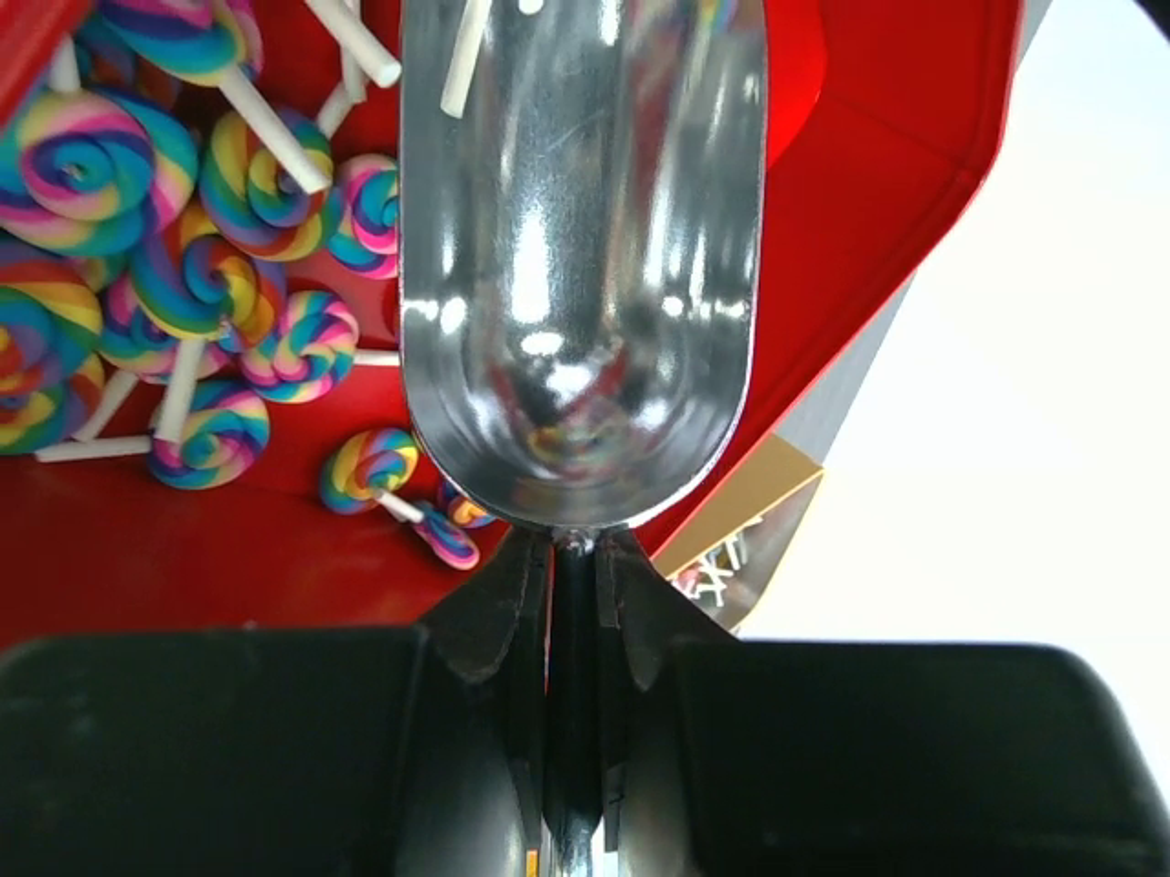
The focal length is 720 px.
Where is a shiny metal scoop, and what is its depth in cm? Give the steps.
Pixel: (582, 211)
Edges: (403, 265), (757, 265)
Span in the image = 757 - 403 = 354 px
Actual span: about 5.9 cm
Distance = focal length * actual span / span in the image = 720 * 5.9 / 354 = 12.0 cm
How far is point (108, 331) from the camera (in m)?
0.129
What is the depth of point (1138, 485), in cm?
40.0
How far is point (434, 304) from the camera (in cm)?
11.8
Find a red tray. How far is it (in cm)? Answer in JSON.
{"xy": [887, 86], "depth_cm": 20.7}
